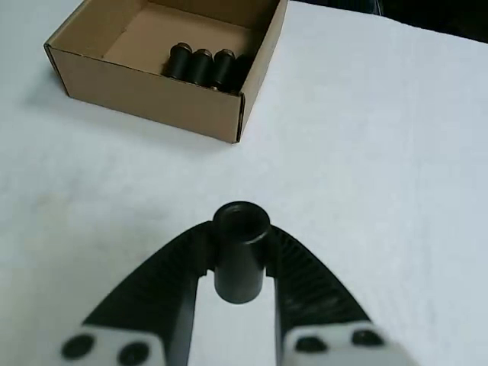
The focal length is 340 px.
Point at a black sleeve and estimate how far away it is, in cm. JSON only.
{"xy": [240, 262], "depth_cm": 12.0}
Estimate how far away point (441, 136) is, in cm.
31.0
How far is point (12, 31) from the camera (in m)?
0.325
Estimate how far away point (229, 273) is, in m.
0.125
